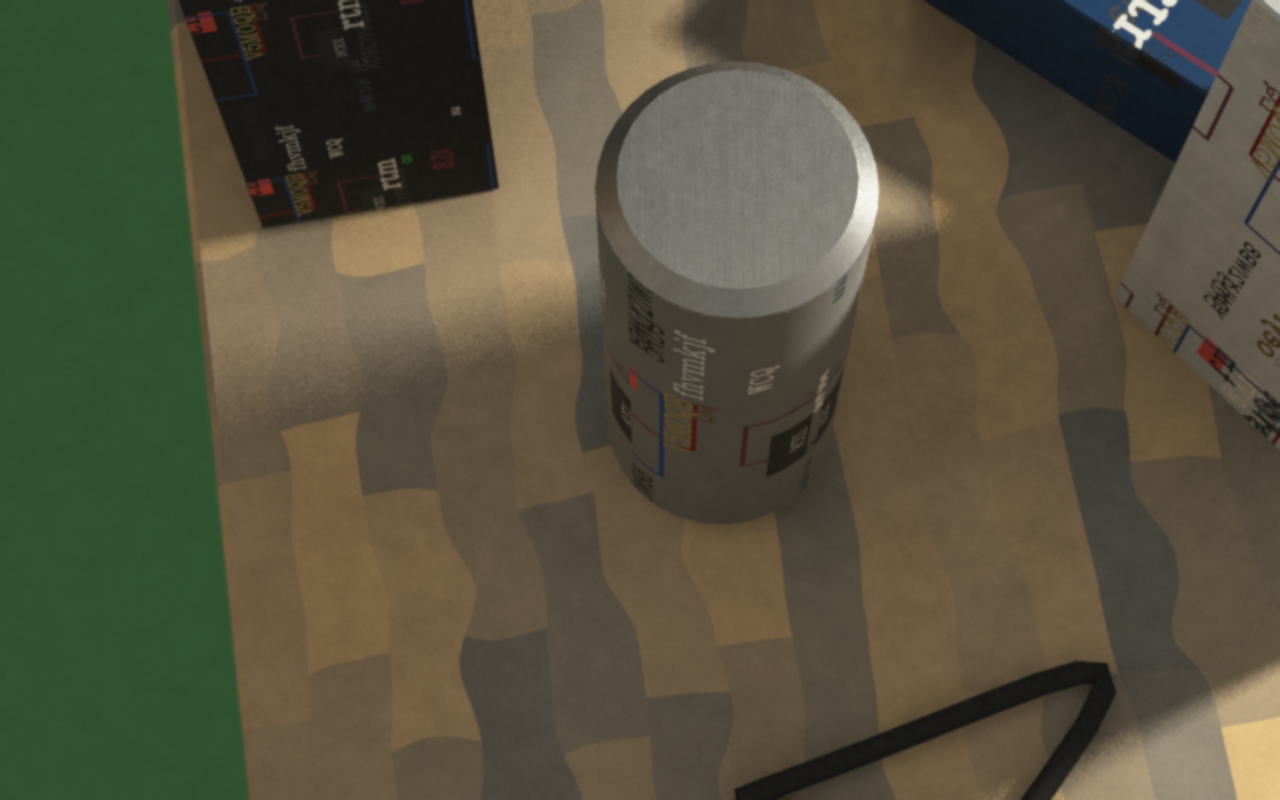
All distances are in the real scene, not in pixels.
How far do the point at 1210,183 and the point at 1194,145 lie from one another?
0.41 inches

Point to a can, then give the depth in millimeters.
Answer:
(729, 284), 432 millimeters

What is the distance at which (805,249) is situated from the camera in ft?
1.424

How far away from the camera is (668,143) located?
44.2 centimetres

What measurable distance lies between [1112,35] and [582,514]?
16.9 cm

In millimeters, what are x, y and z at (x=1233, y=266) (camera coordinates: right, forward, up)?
(130, 518, 29)

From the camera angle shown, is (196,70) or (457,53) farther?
(196,70)

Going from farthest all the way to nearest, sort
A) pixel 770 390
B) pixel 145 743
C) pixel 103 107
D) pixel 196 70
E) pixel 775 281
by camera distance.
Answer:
pixel 103 107 → pixel 145 743 → pixel 196 70 → pixel 770 390 → pixel 775 281

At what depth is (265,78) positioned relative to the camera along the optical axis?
0.515 meters

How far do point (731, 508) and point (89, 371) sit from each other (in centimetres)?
109.6

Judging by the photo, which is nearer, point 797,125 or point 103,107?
point 797,125

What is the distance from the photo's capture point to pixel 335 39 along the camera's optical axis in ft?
1.656

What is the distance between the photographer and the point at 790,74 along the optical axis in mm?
450

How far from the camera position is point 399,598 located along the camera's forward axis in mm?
550

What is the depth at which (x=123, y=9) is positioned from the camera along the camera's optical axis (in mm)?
1661

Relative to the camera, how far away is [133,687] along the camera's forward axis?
149.0 centimetres

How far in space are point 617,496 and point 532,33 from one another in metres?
0.126

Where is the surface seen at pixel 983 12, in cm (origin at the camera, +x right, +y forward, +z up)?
(8.6, 58.9, 9.6)
